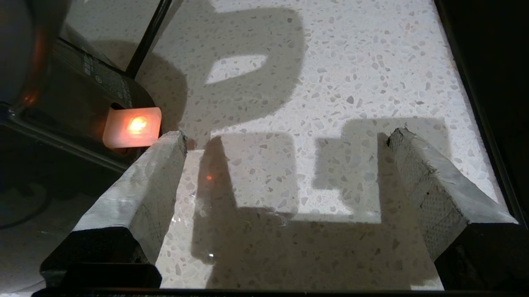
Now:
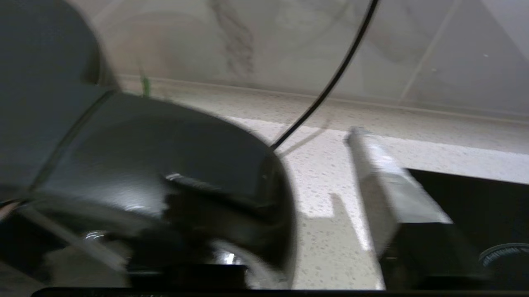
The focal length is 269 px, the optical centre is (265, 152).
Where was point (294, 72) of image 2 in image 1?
out of view
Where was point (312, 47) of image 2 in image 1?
out of view
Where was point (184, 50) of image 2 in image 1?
out of view
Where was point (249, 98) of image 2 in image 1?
out of view
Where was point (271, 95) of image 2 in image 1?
out of view
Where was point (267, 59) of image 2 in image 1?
out of view
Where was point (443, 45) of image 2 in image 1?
out of view
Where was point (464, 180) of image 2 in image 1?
out of view
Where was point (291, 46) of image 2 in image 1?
out of view
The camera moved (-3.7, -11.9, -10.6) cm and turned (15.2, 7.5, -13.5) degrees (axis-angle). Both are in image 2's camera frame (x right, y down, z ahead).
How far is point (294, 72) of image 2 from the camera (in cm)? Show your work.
Match in image 1: out of view, so can't triangulate
Depth: about 32.0 cm
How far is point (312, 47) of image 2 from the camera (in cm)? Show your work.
Match in image 1: out of view, so can't triangulate
Depth: about 29.3 cm
